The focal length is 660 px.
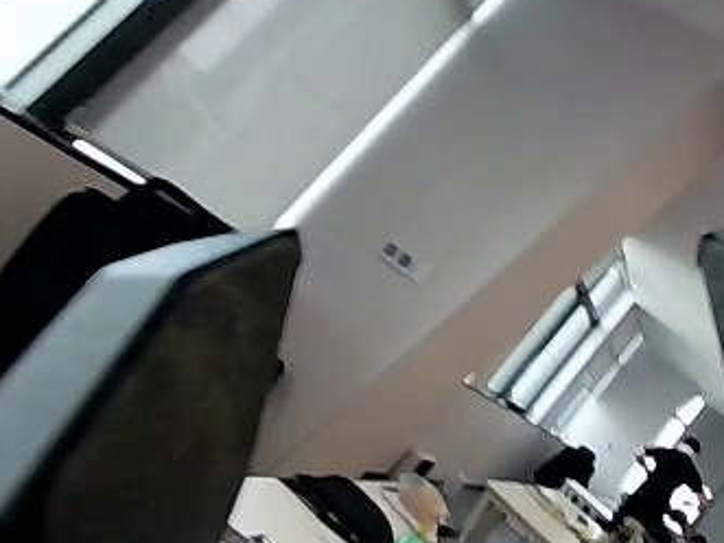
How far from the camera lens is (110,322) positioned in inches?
2.81

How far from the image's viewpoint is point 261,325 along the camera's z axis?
0.093m

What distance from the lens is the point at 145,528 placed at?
72mm

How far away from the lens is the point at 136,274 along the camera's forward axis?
0.077 metres

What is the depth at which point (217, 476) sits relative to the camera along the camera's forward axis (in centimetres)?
8.5

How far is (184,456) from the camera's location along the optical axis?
77mm

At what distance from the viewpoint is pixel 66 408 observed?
0.208ft
